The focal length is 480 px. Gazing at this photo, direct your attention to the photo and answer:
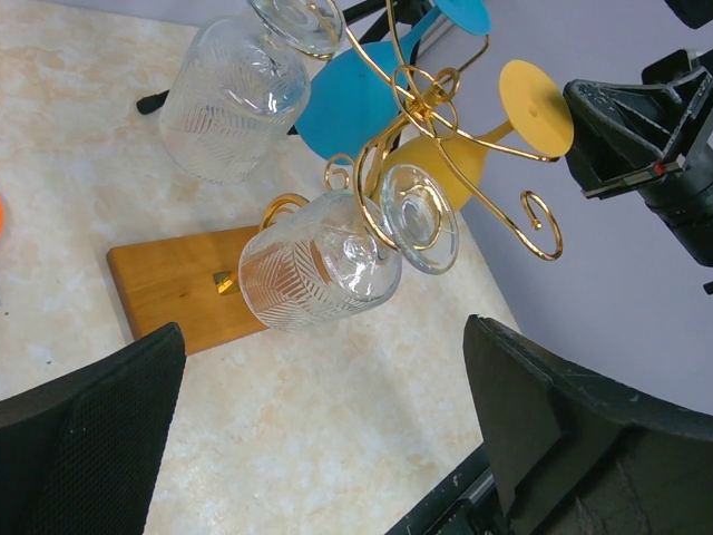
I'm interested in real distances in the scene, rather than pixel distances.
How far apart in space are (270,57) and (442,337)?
0.574 meters

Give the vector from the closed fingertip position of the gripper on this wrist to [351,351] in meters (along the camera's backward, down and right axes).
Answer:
(-0.467, 0.088, 0.001)

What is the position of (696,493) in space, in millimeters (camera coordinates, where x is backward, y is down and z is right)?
(-59, 27, 41)

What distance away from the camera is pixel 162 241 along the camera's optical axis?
0.483 meters

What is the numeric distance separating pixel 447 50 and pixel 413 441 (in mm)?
741

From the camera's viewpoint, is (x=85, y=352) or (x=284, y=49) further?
(x=85, y=352)

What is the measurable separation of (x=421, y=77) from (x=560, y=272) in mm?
665

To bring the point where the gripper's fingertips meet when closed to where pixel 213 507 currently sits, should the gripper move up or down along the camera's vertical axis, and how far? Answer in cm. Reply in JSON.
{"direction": "down", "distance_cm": 20.1}

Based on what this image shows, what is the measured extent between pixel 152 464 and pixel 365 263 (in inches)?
5.91

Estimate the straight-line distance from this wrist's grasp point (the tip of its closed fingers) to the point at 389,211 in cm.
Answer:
9.1

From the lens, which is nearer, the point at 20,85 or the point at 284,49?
the point at 284,49

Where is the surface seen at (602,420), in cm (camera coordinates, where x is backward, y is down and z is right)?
(-7.8, 2.4, 3.9)

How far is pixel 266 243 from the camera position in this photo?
10.92 inches

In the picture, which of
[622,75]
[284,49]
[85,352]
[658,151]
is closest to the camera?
[284,49]

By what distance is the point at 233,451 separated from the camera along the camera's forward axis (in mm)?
466

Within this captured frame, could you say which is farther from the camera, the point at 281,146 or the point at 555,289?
the point at 555,289

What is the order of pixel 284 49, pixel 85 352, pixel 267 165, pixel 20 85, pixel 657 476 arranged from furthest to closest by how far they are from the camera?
pixel 267 165, pixel 20 85, pixel 85 352, pixel 284 49, pixel 657 476

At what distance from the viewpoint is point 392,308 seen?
2.295 ft

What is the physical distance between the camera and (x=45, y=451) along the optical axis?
71 mm

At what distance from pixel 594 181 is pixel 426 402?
386mm

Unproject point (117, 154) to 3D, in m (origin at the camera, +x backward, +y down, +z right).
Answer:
(-0.509, -0.123, -0.261)

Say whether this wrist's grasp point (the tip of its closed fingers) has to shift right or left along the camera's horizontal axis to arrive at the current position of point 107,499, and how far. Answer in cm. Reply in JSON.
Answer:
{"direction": "left", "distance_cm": 4.1}

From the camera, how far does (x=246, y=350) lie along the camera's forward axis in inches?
20.46

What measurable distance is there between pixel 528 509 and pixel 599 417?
0.040 m

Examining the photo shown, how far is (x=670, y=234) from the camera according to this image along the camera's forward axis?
780 millimetres

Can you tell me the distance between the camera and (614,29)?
30.41 inches

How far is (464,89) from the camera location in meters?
0.955
